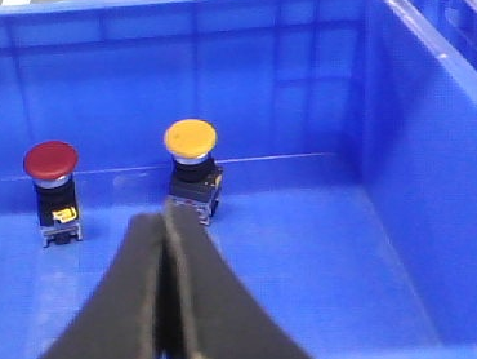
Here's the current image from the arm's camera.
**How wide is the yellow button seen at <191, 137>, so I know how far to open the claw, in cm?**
About 3.7 cm across.

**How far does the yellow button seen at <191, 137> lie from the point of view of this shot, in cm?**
The camera is 45.4 cm from the yellow button seen at <191, 137>.

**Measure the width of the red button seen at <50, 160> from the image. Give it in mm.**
I'd put it at 37 mm.

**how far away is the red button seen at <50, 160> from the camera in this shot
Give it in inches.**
The depth is 17.6 in.

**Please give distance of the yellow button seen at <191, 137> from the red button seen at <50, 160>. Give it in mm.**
Estimated: 101 mm.

